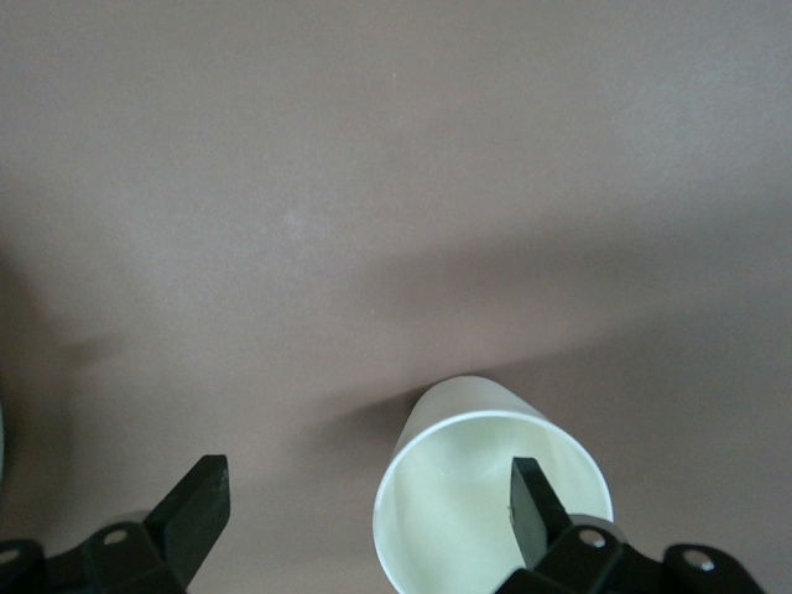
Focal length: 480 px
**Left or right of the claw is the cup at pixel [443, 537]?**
Right!

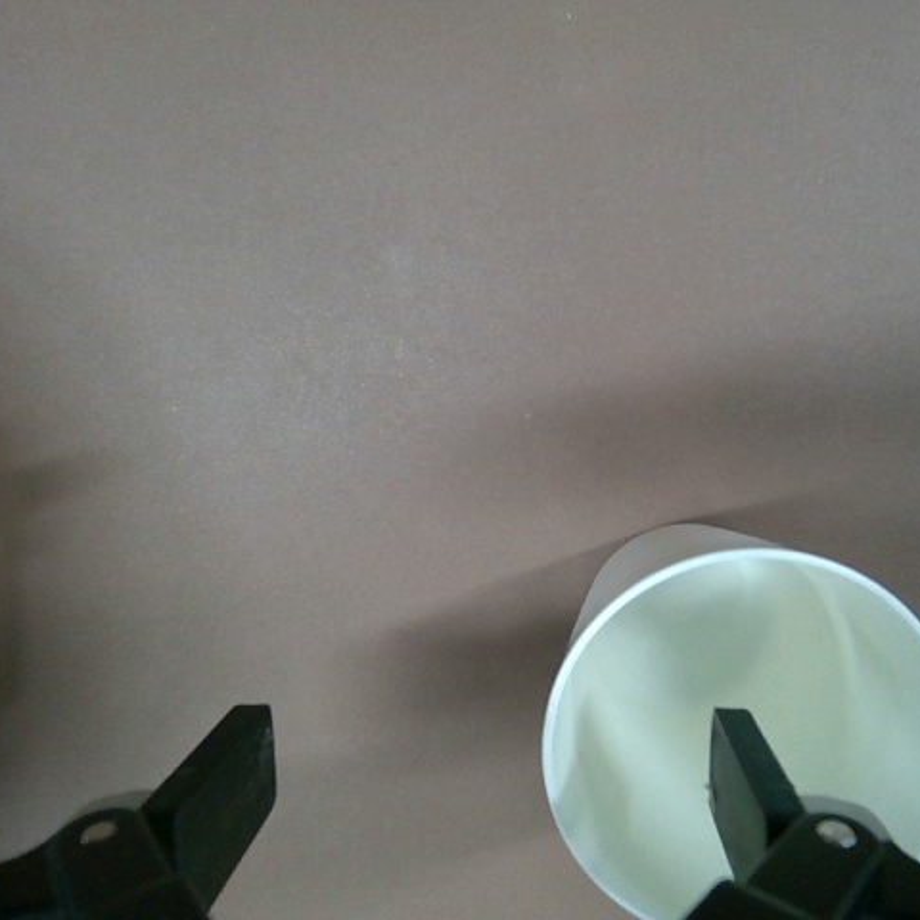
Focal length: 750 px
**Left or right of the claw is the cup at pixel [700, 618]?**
Right!

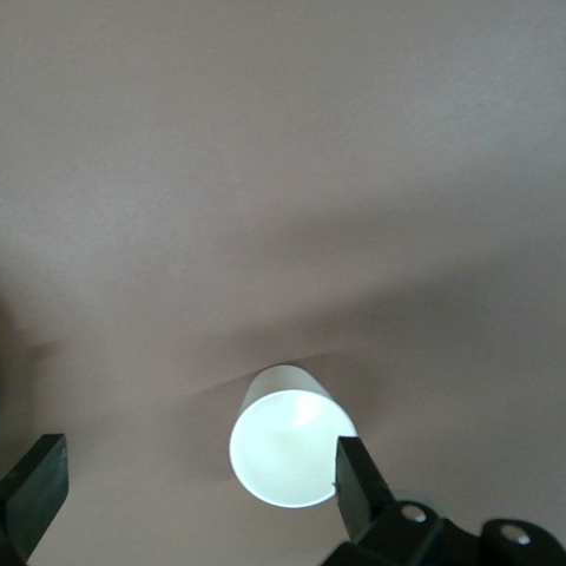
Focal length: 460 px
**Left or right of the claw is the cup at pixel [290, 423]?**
Right!

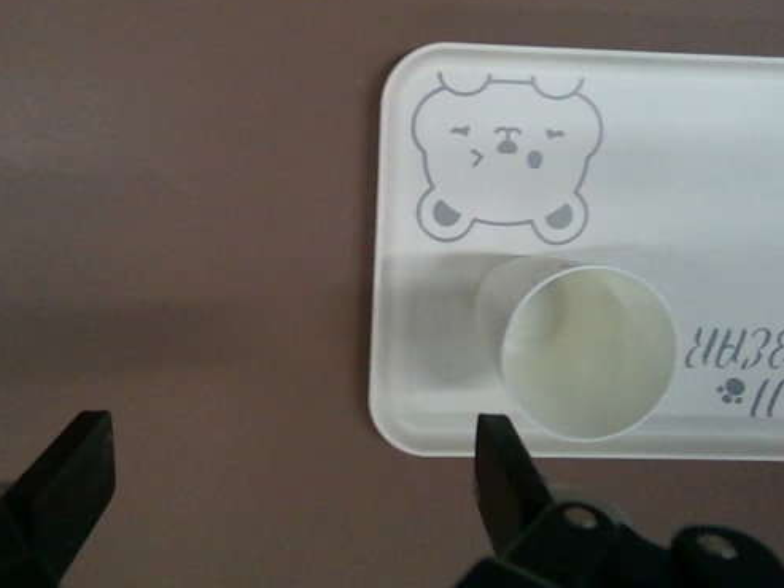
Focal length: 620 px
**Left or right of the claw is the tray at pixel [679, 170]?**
Right!

